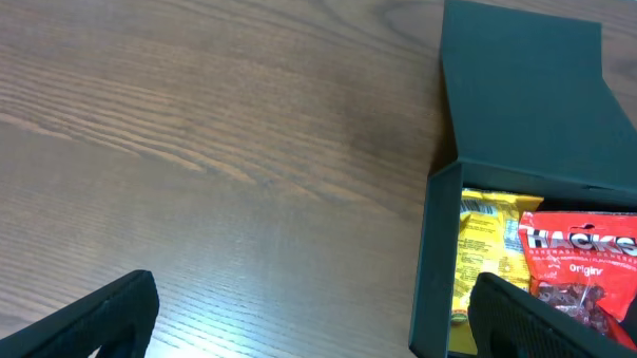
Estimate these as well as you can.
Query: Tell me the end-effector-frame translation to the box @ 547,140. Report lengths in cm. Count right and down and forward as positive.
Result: (23.2, 5.0, 23.9)
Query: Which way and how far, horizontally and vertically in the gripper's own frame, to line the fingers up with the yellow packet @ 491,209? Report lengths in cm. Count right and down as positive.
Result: (17.9, 11.2)
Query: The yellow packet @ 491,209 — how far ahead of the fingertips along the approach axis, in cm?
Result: 21.3
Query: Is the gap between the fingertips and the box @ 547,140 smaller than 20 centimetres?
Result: No.
